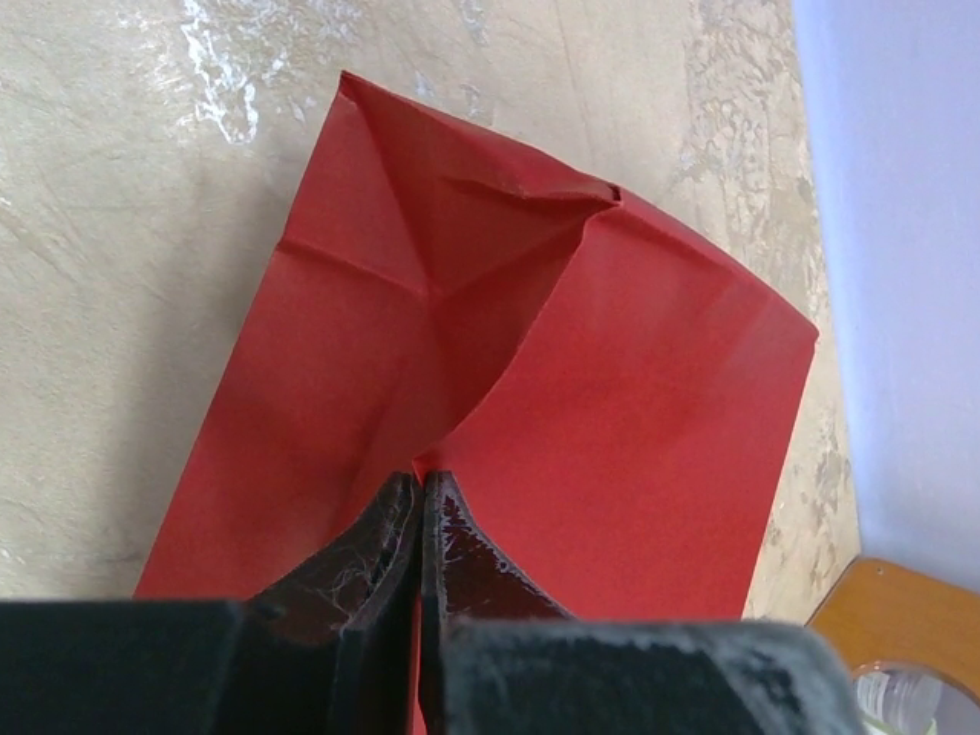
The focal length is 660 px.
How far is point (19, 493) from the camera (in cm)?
19.2
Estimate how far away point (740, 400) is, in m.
0.231
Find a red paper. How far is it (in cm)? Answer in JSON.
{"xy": [504, 333], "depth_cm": 18.4}
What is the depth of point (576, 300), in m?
0.184
